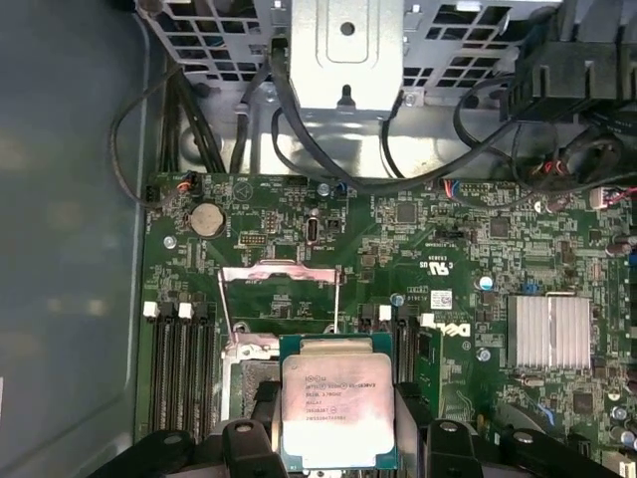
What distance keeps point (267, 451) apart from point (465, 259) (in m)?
0.186

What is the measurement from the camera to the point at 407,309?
22.6 centimetres

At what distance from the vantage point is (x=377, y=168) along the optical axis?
0.260 metres

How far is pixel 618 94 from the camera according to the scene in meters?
0.176

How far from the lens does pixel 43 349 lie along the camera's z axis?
0.161 m

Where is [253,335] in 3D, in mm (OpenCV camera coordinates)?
(-36, 53, 228)

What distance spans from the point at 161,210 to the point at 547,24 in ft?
0.749

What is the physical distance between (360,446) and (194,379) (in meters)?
0.125

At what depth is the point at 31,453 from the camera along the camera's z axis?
0.156 m

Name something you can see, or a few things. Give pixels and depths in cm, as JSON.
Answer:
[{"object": "finned silver heatsink", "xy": [547, 331], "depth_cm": 23.0}, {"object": "cpu cover", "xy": [279, 271], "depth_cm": 24.2}]

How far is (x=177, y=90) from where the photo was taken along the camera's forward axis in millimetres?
255

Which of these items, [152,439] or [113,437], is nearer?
[152,439]

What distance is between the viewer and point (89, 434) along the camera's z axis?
7.67 inches

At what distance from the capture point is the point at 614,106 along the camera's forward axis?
181mm

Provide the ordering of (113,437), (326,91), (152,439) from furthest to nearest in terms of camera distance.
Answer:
(113,437), (326,91), (152,439)

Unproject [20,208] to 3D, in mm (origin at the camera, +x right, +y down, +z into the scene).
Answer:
(-109, -13, 144)

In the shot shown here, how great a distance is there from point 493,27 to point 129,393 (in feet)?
0.927

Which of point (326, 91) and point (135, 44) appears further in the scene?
point (135, 44)
